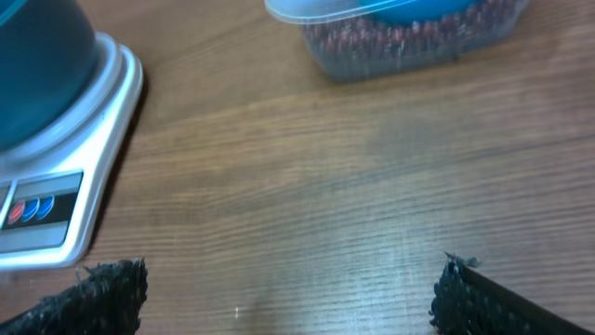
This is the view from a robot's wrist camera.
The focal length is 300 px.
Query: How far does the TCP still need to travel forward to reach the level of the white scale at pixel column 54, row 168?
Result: around 0.129m
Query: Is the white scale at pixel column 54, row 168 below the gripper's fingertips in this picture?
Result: no
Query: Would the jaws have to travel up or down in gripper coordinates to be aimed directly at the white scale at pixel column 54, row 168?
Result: down
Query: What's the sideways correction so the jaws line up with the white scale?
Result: left: 0.181m
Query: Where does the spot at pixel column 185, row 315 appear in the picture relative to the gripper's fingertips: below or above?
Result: below
